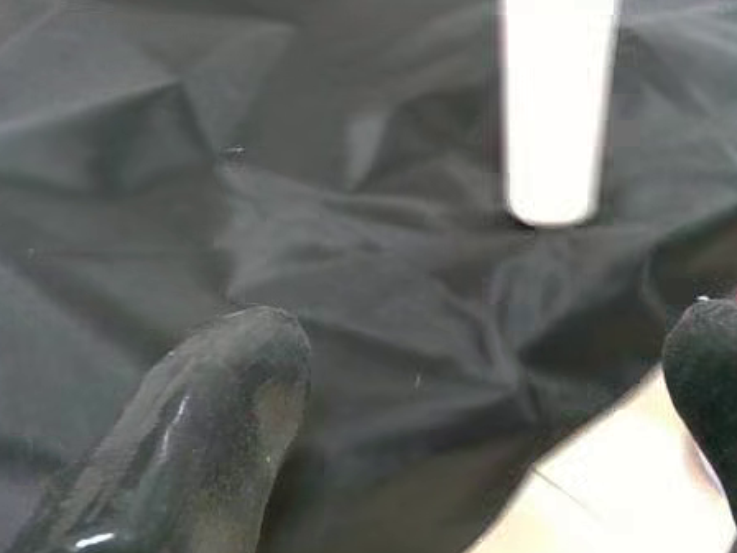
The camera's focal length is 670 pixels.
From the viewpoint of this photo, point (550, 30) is 144 millimeters away.
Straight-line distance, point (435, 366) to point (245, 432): 64 millimeters.
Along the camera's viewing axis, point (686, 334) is 92 millimeters out.
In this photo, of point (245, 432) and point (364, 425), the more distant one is point (364, 425).
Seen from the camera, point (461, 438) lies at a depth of 123 millimeters.
